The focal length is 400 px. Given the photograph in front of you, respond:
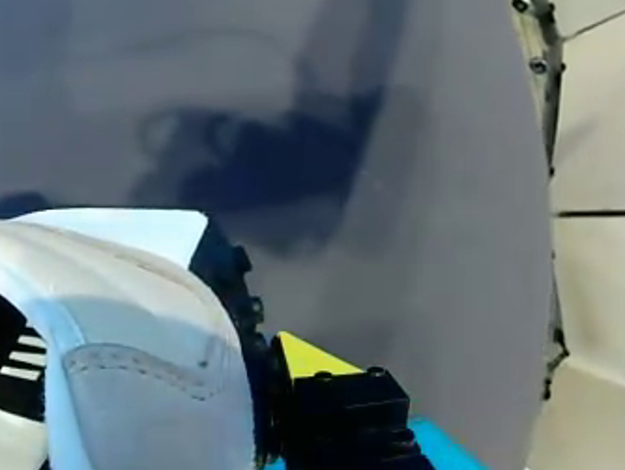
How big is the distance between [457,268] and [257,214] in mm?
247

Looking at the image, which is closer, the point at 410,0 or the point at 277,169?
the point at 277,169

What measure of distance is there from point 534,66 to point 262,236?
1.662 metres

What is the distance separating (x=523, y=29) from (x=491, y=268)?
1.551 m

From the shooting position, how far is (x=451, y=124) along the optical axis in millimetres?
443

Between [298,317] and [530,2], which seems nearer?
[298,317]

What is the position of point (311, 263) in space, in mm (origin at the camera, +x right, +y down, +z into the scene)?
(-1, 28, 400)

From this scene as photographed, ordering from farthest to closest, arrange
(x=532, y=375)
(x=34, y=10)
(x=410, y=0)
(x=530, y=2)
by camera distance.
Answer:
(x=530, y=2), (x=532, y=375), (x=410, y=0), (x=34, y=10)

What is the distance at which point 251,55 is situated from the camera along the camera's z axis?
37.0 centimetres

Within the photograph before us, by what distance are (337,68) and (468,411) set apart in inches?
18.35

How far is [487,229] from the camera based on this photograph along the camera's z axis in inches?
18.27

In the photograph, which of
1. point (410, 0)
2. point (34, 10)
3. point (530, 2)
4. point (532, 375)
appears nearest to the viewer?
point (34, 10)

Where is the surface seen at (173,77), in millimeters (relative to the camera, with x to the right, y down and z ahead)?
(-134, -154, 349)

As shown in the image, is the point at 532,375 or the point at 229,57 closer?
the point at 229,57

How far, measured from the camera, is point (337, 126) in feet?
1.311

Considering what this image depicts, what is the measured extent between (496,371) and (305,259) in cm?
32.8

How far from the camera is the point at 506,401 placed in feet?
1.636

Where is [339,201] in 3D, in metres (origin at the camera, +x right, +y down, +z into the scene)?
(0.028, -0.034, 0.404)

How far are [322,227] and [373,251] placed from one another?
2.48 inches

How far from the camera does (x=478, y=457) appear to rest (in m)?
0.496

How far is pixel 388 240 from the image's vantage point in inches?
16.69

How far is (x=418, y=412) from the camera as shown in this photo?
45.2 centimetres

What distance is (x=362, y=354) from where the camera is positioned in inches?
16.61
